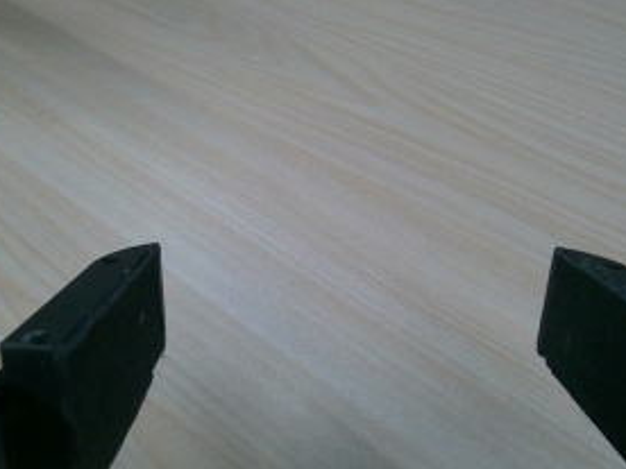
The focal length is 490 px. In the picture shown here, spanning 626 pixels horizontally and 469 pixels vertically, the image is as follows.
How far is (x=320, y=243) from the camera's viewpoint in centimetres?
18.1

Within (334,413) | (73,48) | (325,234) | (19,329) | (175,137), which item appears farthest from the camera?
(73,48)

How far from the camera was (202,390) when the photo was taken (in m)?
0.14

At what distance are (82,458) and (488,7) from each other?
341 millimetres

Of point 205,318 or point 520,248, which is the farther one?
point 520,248

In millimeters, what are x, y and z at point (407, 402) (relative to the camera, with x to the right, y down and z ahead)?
(27, 49, 145)

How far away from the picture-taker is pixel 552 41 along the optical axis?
296mm

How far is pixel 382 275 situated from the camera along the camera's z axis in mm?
174

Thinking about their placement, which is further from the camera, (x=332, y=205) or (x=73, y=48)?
(x=73, y=48)

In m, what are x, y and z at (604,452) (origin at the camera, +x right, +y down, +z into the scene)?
(0.082, 0.061, 0.140)

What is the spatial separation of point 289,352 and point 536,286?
9.1 centimetres

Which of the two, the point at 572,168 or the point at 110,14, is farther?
the point at 110,14

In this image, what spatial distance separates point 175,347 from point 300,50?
0.18m

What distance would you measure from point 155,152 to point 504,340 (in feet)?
0.50

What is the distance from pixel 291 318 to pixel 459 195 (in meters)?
0.09

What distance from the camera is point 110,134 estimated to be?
0.690ft

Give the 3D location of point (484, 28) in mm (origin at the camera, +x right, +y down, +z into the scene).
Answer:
(104, -126, 300)

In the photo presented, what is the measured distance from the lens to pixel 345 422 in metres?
0.14

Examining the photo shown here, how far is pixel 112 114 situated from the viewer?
0.22 meters

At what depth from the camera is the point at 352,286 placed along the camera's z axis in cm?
16.9

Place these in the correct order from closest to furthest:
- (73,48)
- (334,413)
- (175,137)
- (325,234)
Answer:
1. (334,413)
2. (325,234)
3. (175,137)
4. (73,48)

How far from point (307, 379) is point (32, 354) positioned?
9.6cm

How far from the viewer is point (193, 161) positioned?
203mm
